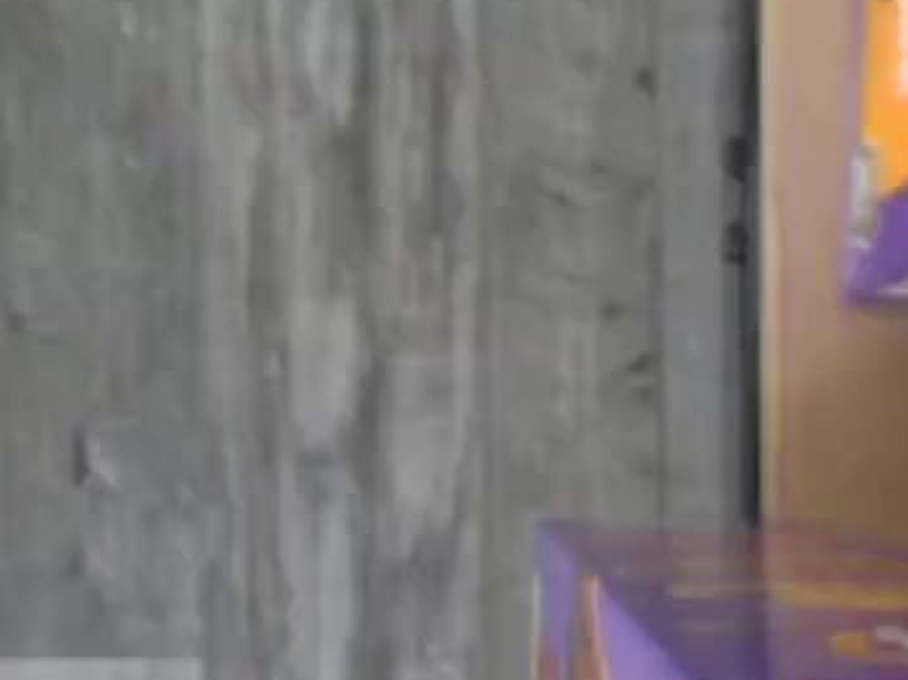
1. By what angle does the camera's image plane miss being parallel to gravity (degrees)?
86
